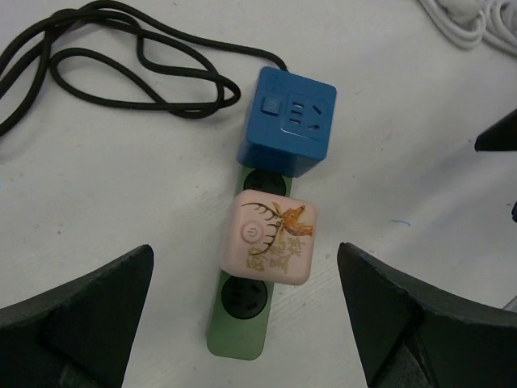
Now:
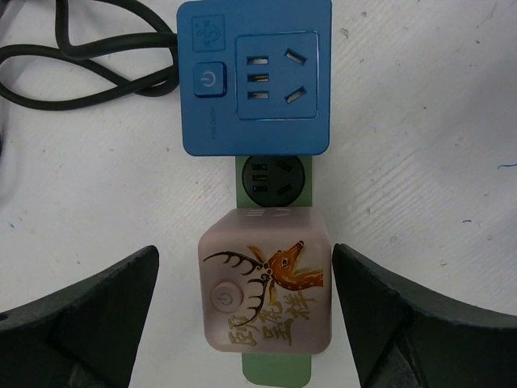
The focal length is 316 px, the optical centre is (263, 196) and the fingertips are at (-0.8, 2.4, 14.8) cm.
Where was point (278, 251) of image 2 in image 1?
[289, 208]
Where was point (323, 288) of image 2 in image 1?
[311, 237]
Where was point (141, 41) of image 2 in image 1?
[210, 76]
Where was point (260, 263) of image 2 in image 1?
[277, 214]
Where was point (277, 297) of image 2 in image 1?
[283, 238]
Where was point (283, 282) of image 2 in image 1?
[289, 229]
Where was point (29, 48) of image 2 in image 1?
[97, 54]
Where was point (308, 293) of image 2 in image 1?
[302, 239]
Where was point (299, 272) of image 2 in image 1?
[299, 224]
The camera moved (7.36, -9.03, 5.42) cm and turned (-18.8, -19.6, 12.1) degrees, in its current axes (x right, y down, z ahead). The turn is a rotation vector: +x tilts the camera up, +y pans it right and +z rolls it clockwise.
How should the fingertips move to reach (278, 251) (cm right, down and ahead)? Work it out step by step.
In image 1: (289, 208)
Lens distortion: small
With the camera's turn undone = (289, 208) rotated by (18.8, 19.6, -12.1) degrees = (400, 78)
Parallax in y = 78 - 251 = -173 px
Pixels from centre = 78 - 196 = -118 px
Depth = (focal length * move down - pixels from centre * move ahead) / parallax = (316 * (-9.03) - (-118) * 5.42) / (-173) = (-2853.48 - (-639.56)) / (-173) = -2213.92 / (-173) = 12.8 cm
Right of the camera = (x - centre x) * depth / focal length = (278 - 263) * 12.8 / 316 = 0.6 cm
Down from the camera = (y - centre y) * depth / focal length = (251 - 196) * 12.8 / 316 = 2.2 cm
From the fingertips = (right, down, depth) - fingertips = (0.6, 2.2, 12.8) - (-0.8, 2.4, 14.8) = (1.4, -0.2, -2.0) cm
Between the fingers? maybe
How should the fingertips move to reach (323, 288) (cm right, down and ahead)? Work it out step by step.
In image 1: (311, 237)
Lens distortion: small
With the camera's turn undone = (311, 237) rotated by (18.8, 19.6, -12.1) degrees = (432, 105)
Parallax in y = 105 - 288 = -183 px
Pixels from centre = 105 - 196 = -91 px
Depth = (focal length * move down - pixels from centre * move ahead) / parallax = (316 * (-9.03) - (-91) * 5.42) / (-183) = (-2853.48 - (-493.22)) / (-183) = -2360.26 / (-183) = 12.9 cm
Right of the camera = (x - centre x) * depth / focal length = (323 - 263) * 12.9 / 316 = 2.4 cm
Down from the camera = (y - centre y) * depth / focal length = (288 - 196) * 12.9 / 316 = 3.8 cm
From the fingertips = (right, down, depth) - fingertips = (2.4, 3.8, 12.9) - (-0.8, 2.4, 14.8) = (3.2, 1.4, -1.9) cm
Between the fingers? maybe
